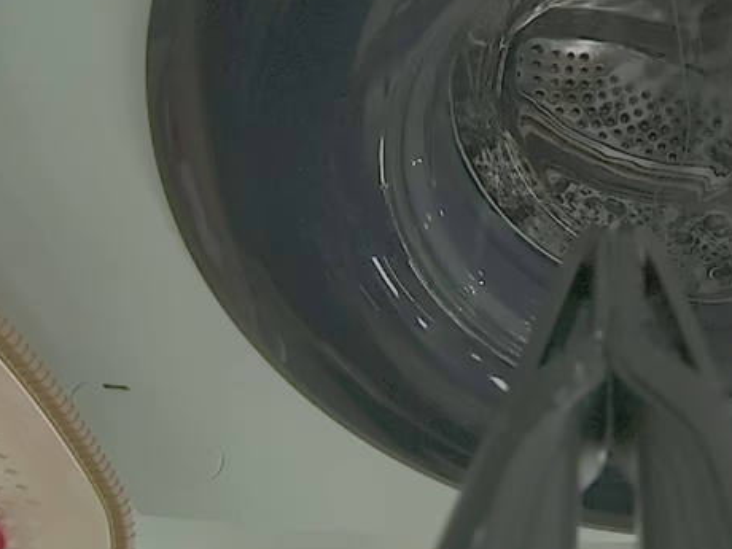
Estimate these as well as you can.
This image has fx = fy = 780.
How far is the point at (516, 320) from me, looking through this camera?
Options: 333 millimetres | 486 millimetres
486 millimetres
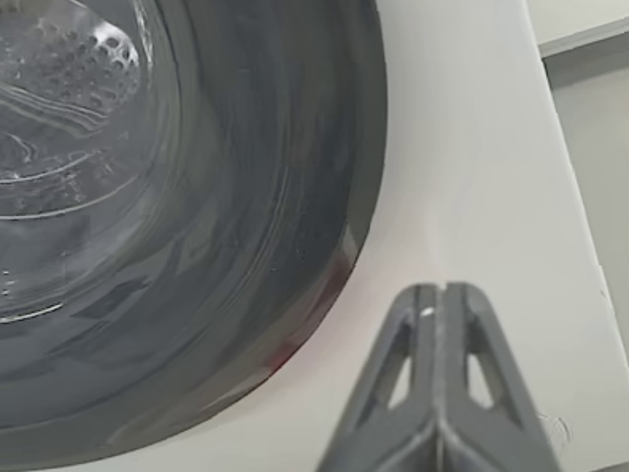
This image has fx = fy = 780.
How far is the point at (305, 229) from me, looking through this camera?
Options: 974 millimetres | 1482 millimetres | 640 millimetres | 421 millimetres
421 millimetres
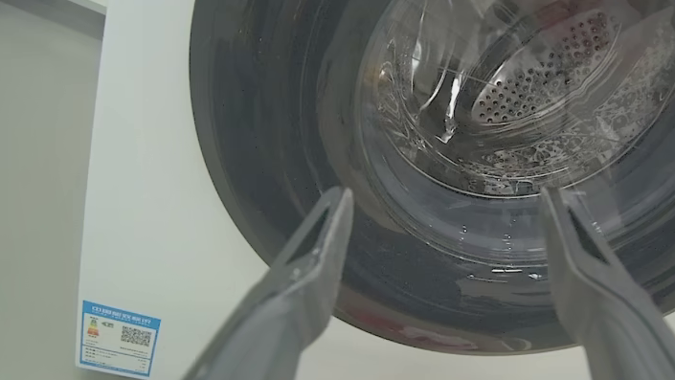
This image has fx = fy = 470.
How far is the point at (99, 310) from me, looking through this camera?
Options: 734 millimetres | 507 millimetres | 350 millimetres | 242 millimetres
507 millimetres
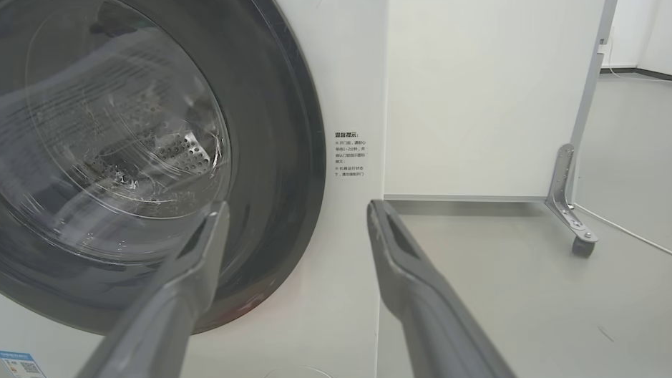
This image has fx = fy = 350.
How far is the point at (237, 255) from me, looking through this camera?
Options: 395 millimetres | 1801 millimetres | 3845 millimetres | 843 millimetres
395 millimetres
